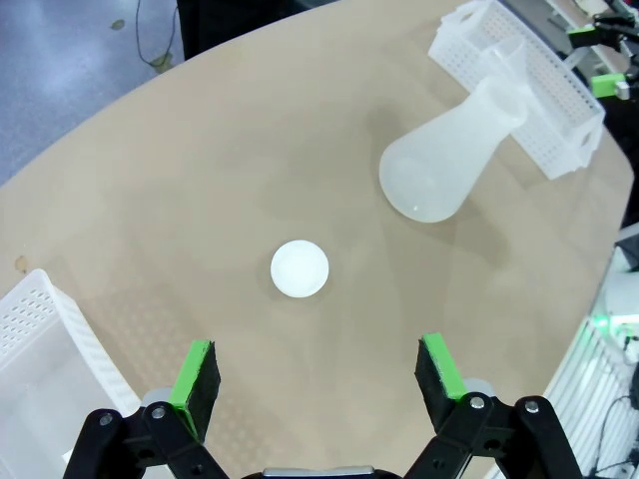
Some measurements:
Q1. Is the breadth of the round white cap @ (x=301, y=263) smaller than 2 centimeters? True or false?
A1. false

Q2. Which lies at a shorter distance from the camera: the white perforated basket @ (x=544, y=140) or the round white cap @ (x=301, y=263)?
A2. round white cap

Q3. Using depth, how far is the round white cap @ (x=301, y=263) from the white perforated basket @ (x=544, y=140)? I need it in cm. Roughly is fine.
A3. 38

